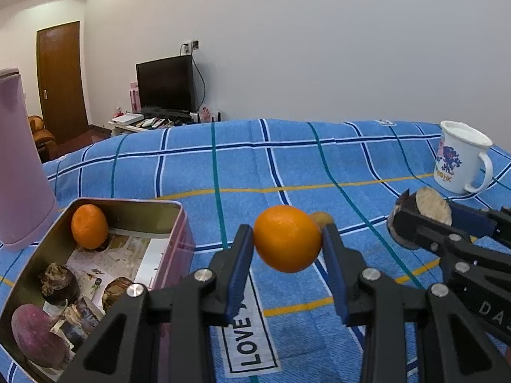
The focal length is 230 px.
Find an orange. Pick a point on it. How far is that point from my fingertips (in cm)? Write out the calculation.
Where the fingertips would meet: at (287, 232), depth: about 13.1 cm
Orange: at (286, 235), depth: about 11.3 cm
Ahead = object depth - fingertip depth = 11.3 - 13.1 = -1.8 cm
Right of the fingertips: about 0.0 cm
Down from the fingertips: about -0.3 cm
Total distance = sqrt(ahead^2 + right^2 + down^2) = sqrt((-1.8)^2 + 0.0^2 + (-0.3)^2) = 1.8 cm
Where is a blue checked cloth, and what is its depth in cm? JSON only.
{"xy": [229, 170], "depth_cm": 30.1}
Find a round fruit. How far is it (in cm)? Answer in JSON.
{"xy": [320, 214], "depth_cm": 23.6}
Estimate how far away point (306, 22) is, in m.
1.146
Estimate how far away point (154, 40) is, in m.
1.633
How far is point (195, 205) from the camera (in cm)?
25.3
